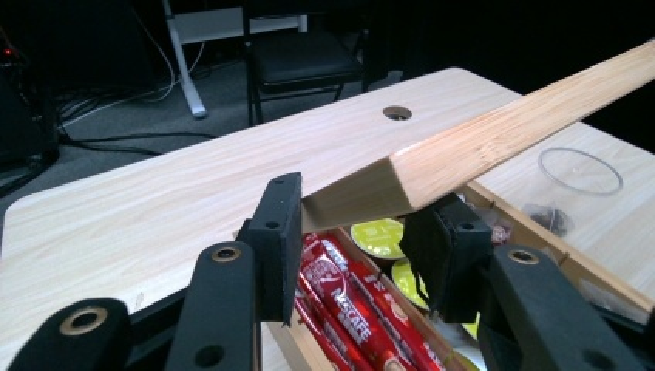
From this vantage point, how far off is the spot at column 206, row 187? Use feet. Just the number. 1.4
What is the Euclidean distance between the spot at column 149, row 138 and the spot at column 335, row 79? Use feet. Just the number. 3.1
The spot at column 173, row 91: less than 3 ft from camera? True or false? False.
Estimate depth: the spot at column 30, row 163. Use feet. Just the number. 4.5
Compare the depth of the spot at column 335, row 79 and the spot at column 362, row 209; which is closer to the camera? spot at column 362, row 209
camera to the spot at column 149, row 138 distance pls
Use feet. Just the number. 5.2
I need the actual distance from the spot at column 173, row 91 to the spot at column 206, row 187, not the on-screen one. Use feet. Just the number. 5.8
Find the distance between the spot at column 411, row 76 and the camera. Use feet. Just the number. 5.8
